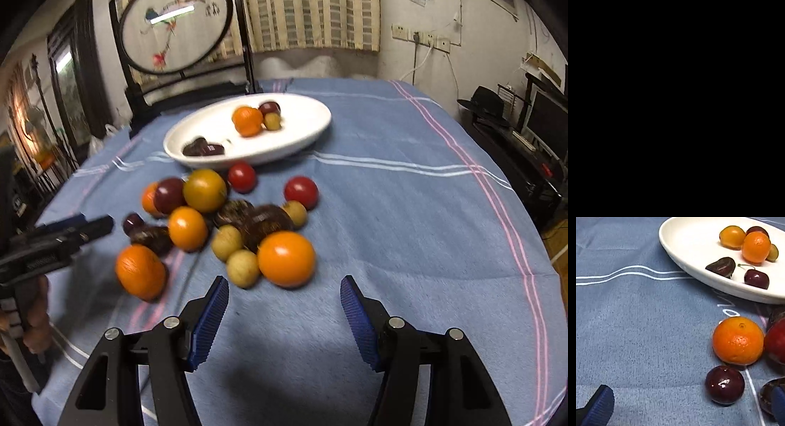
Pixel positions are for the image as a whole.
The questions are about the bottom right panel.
Input: How wide do my fingers need to spread to hold the glossy dark-purple plum at (725, 385) in metres?
Output: 0.027m
Input: Which one's nearer, the blue-clothed bench at (589, 328) or the glossy dark-purple plum at (725, 385)?
Output: The glossy dark-purple plum
